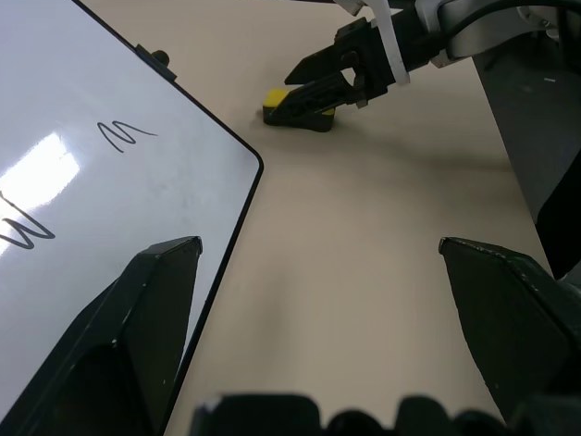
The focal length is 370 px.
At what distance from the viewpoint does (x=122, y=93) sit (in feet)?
0.743

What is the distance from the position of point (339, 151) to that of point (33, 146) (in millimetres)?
228

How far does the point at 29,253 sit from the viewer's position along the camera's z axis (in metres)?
0.157

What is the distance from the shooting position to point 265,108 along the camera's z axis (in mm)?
343

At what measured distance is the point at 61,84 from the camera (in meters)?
0.200

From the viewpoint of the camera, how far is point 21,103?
181 millimetres

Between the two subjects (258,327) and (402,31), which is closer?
(258,327)

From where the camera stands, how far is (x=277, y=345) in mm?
209

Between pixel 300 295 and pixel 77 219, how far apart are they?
13.1cm

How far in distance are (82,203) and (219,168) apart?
9.7 cm

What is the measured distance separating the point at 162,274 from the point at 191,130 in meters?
0.199

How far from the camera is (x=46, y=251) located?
0.532 feet

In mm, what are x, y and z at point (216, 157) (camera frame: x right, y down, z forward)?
(-53, -43, 259)

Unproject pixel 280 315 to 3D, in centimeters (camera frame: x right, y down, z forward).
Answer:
(-0.6, 5.9, 22.1)

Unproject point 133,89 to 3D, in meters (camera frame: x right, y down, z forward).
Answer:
(-0.101, -0.083, 0.234)

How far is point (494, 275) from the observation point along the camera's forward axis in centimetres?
7.7

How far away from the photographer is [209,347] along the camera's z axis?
20.1 centimetres

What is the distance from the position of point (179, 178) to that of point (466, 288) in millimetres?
184

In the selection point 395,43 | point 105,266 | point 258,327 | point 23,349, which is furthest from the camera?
point 395,43

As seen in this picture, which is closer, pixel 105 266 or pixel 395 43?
pixel 105 266

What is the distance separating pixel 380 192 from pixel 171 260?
0.785ft

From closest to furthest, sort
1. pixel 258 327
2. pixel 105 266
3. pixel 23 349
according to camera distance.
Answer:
pixel 23 349
pixel 105 266
pixel 258 327

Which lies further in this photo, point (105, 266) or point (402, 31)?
point (402, 31)
